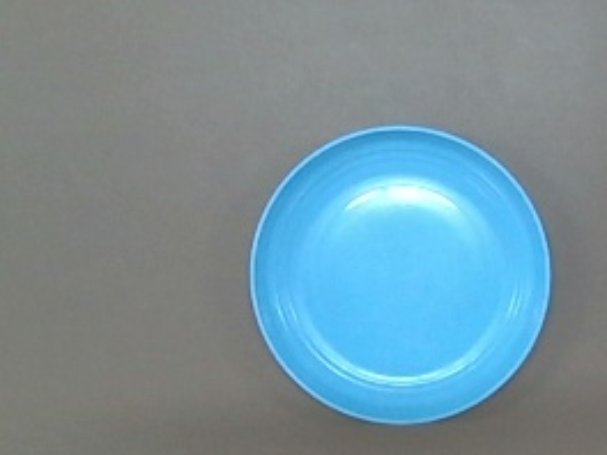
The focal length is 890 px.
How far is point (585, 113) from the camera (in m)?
0.597
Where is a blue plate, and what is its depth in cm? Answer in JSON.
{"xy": [401, 260], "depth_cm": 60.6}
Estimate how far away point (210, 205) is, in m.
0.604
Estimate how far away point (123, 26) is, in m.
0.587
